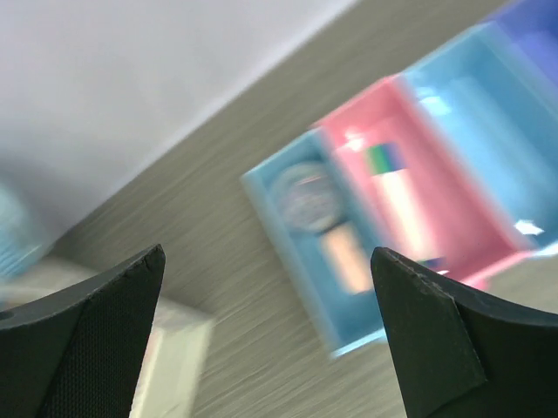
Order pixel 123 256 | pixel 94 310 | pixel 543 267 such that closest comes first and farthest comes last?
pixel 94 310, pixel 543 267, pixel 123 256

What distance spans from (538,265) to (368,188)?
15.3 centimetres

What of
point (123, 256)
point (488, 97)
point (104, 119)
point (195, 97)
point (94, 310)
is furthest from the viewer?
point (123, 256)

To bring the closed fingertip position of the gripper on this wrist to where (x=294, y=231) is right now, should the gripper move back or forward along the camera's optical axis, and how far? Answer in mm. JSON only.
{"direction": "forward", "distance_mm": 159}

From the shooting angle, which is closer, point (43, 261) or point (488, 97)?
point (488, 97)

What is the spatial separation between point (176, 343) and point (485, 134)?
337 mm

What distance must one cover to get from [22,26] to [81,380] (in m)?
0.28

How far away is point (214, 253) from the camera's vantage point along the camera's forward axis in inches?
14.99

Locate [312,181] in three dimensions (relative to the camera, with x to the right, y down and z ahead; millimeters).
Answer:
(30, -27, 316)

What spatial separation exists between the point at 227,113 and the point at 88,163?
6.69 inches

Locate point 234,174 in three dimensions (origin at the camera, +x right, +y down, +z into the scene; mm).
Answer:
(-51, -41, 391)

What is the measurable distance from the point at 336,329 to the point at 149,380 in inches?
6.54

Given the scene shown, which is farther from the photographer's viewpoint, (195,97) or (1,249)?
(195,97)

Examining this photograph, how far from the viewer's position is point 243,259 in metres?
0.37

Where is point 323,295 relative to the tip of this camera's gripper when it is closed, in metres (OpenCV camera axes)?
(0.045, 0.062, 0.173)

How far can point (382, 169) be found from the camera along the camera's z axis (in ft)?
1.09

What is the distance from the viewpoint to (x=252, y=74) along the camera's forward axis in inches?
15.75

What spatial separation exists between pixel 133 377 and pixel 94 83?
0.29 metres

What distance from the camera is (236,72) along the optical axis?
0.39 meters

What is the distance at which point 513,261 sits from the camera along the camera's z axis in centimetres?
27.6

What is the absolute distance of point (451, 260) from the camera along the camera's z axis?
29.8cm

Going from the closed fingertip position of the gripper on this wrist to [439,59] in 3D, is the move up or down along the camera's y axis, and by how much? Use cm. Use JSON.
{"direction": "up", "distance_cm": 14.5}

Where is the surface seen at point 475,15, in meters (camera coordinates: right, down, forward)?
(0.193, -0.193, 0.333)

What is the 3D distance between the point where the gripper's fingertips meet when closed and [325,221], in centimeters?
16.2

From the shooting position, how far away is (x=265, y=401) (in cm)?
33.3

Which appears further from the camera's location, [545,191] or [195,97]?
[195,97]

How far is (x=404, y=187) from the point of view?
1.055ft
